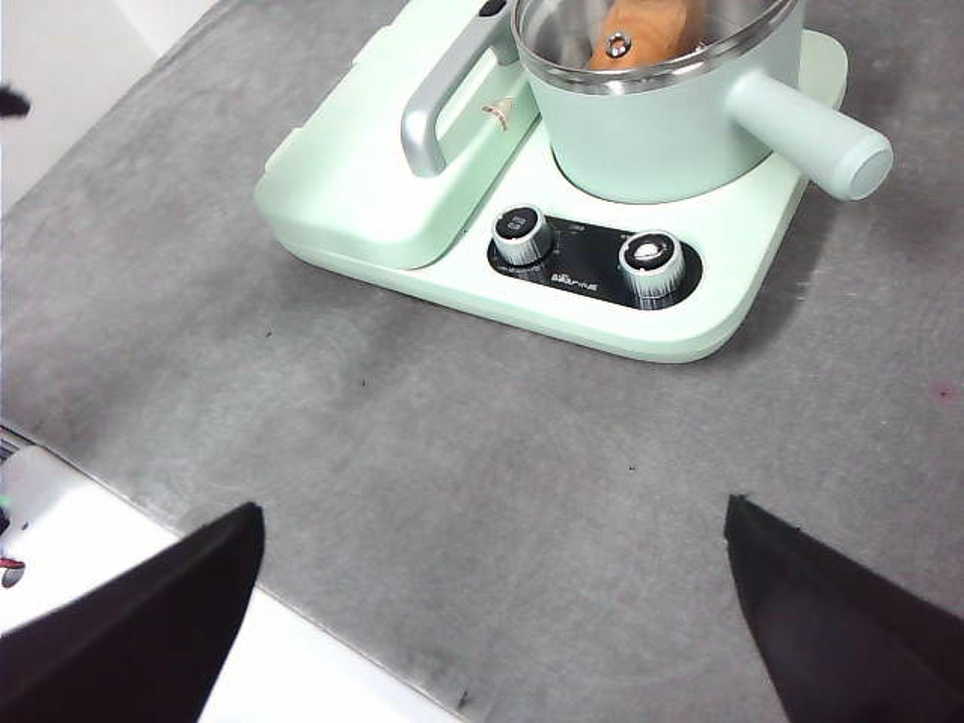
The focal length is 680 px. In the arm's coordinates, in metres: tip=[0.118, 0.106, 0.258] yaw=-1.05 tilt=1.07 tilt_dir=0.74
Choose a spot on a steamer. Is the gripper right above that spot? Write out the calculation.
Steamer: at (663, 127)
Where the gripper would land: below the picture
Offset right in the picture ≈ 0.046 m
Offset up in the picture ≈ 0.267 m
Picture right, in the arm's axes = (cos(yaw), sin(yaw)) = (cos(-1.05), sin(-1.05)) = (0.498, -0.867)
Picture up, in the arm's axes = (-sin(yaw), cos(yaw)) = (0.867, 0.498)
Move = offset right * picture right + offset up * picture up = 0.046 * (0.498, -0.867) + 0.267 * (0.867, 0.498) = (0.254, 0.093) m
Target = tip + move = (0.118, 0.106) + (0.254, 0.093) = (0.372, 0.199) m
Distance to move = sqrt(0.254^2 + 0.093^2) = 0.270 m
Lined up (within 0.02 m)? 0.270 >= 0.02, so no
